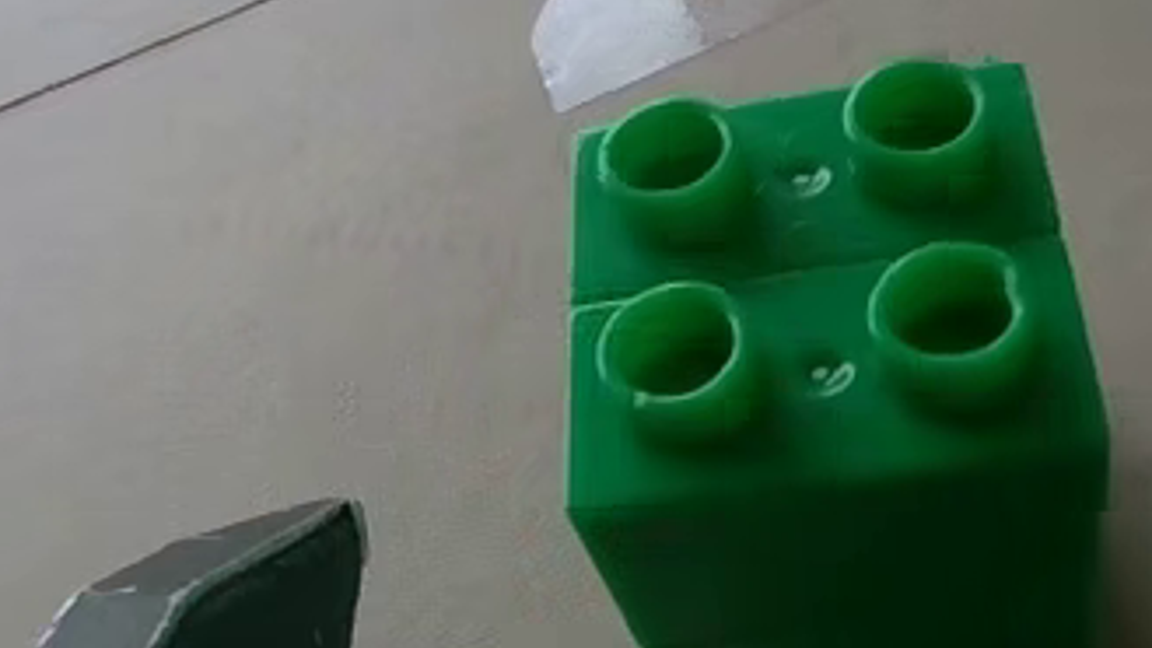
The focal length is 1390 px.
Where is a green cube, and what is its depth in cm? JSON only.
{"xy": [838, 411], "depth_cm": 8.6}
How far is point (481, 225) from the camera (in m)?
0.164
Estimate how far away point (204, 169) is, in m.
0.182
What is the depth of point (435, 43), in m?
0.187
